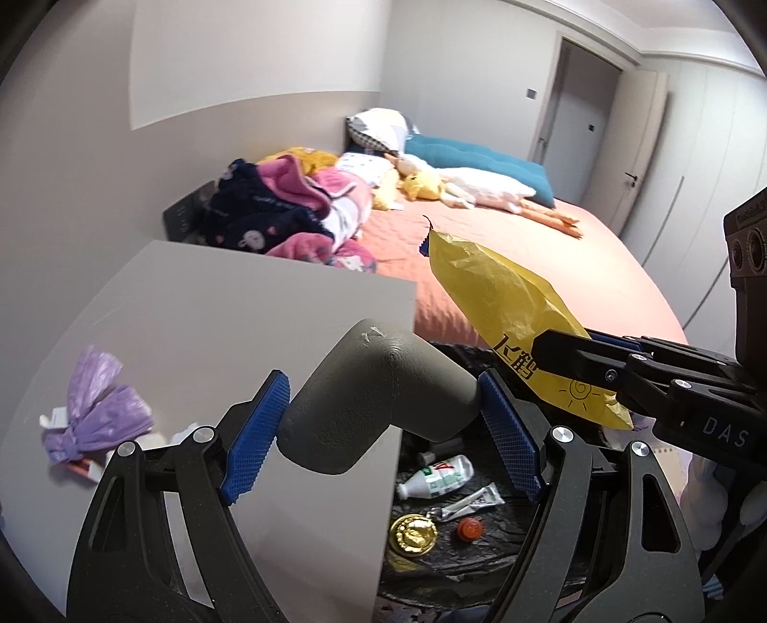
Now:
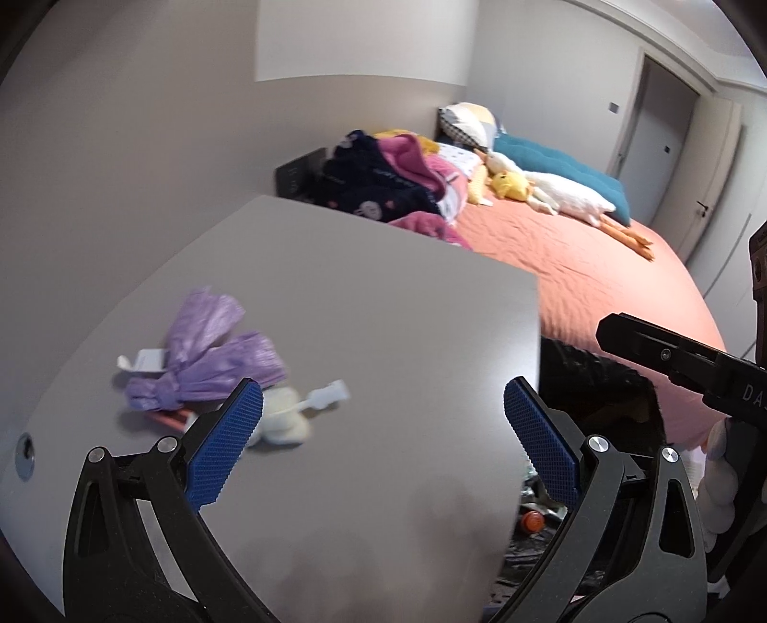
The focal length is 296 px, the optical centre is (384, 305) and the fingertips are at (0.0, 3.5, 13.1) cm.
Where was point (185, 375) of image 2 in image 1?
[80, 429]
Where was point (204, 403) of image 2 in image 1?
[98, 452]
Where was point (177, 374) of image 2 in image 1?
[75, 428]
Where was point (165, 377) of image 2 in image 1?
[67, 432]
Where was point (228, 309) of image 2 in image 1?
[107, 365]
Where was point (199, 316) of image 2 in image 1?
[86, 374]
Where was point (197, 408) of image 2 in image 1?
[94, 456]
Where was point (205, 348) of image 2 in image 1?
[92, 403]
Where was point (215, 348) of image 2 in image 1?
[99, 402]
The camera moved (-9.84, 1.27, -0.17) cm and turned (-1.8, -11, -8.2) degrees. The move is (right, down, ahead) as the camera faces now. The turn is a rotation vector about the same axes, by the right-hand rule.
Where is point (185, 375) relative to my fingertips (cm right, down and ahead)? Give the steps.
In image 1: (80, 429)
Lens distortion: too large to triangulate
Depth by eye ≈ 18.9 cm
Right of the camera ≈ -15.6 cm
Down from the camera ≈ 5.6 cm
From the fingertips = (right, down, depth) - fingertips = (-15.6, 5.6, 18.9) - (0.0, 3.5, 13.1) = (-15.6, 2.1, 5.8) cm
Between the fingers? no
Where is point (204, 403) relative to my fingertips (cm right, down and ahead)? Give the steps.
In image 1: (98, 452)
Lens distortion: too large to triangulate
Depth by eye ≈ 20.2 cm
Right of the camera ≈ -15.0 cm
Down from the camera ≈ 8.1 cm
From the fingertips = (right, down, depth) - fingertips = (-15.0, 8.1, 20.2) - (0.0, 3.5, 13.1) = (-15.0, 4.6, 7.1) cm
Between the fingers? no
